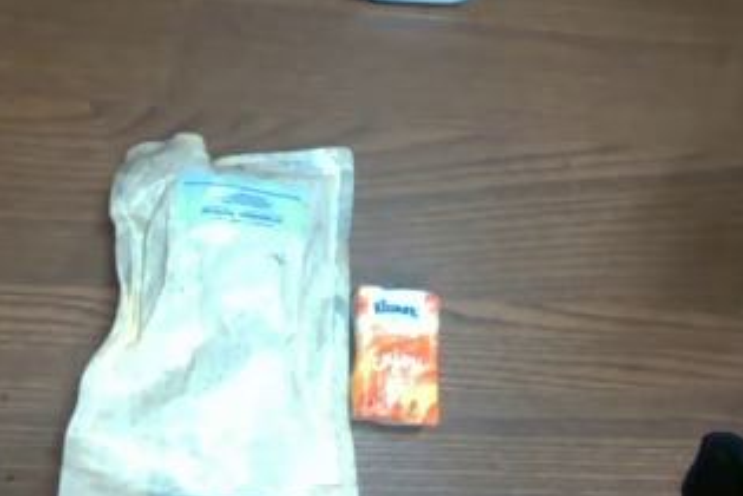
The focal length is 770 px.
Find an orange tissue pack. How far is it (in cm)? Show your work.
Pixel: (397, 312)
Edges: (394, 424), (397, 289)
Span in pixels = sqrt((397 - 394)^2 + (424 - 289)^2) = 135 px
Real span ≈ 7.5 cm
Depth = focal length * real span / span in pixels = 770 * 7.5 / 135 = 42.8 cm
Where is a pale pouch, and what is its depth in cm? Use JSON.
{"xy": [208, 440], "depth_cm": 40.0}
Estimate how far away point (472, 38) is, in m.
0.567
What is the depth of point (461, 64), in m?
0.555
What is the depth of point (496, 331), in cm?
48.2
